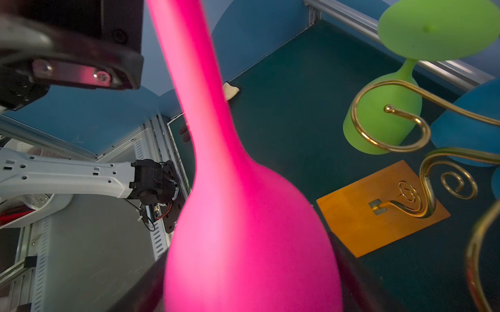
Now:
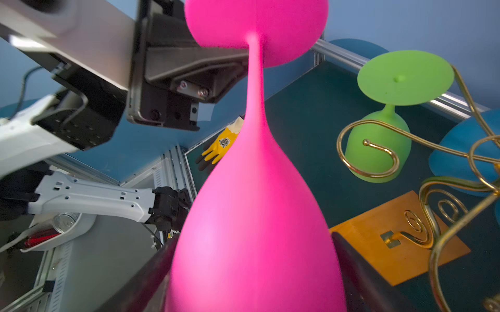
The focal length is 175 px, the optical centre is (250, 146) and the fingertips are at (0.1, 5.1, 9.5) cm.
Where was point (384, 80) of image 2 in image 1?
[412, 30]
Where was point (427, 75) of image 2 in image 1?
[467, 23]
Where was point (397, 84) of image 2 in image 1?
[427, 34]
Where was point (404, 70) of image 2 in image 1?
[439, 17]
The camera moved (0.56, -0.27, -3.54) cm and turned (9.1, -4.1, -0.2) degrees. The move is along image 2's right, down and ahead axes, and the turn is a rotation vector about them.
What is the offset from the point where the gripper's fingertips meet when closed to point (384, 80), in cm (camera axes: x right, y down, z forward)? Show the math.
Match in image 1: (412, 30)
Lens distortion: small
Without the rotation = (412, 30) rotated by (-9.1, 4.1, 0.2) degrees = (421, 61)
Disparity in x = 421 - 384 = 37 px
Pixels from centre = 421 - 250 = 171 px
Depth = (focal length * move right - pixels from centre * move ahead) / disparity = (175 * 0.56 - 171 * (-3.54)) / 37 = (98 - (-605.34)) / 37 = 703.34 / 37 = 19.0 cm
Right of the camera ≈ 14.6 cm
Down from the camera ≈ -6.6 cm
Offset = (right, down, depth) - fingertips = (14.6, -6.6, 19.0) - (0.1, 5.1, 9.5) = (14.5, -11.7, 9.5) cm
Between the fingers? no
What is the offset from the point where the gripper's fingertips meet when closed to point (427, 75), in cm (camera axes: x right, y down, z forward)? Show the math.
Match in image 1: (467, 23)
Lens distortion: small
Without the rotation = (467, 23) rotated by (-9.1, 4.1, 0.2) degrees = (478, 52)
Disparity in x = 478 - 427 = 51 px
Pixels from centre = 478 - 250 = 228 px
Depth = (focal length * move right - pixels from centre * move ahead) / disparity = (175 * 0.56 - 228 * (-3.54)) / 51 = (98 - (-807.12)) / 51 = 905.12 / 51 = 17.7 cm
Right of the camera ≈ 18.0 cm
Down from the camera ≈ -6.6 cm
Offset = (right, down, depth) - fingertips = (18.0, -6.6, 17.7) - (0.1, 5.1, 9.5) = (17.9, -11.7, 8.2) cm
Between the fingers? no
